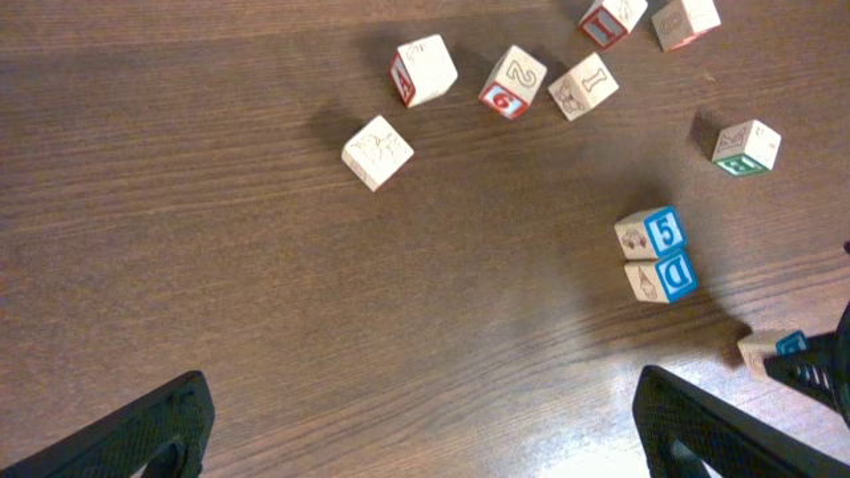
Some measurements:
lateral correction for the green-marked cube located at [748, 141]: right
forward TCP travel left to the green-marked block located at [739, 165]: 27.2 cm
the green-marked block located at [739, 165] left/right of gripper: right
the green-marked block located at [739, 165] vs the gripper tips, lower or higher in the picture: higher
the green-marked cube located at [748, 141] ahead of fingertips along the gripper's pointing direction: 26.6 cm
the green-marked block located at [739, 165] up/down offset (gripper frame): down 2.7 cm
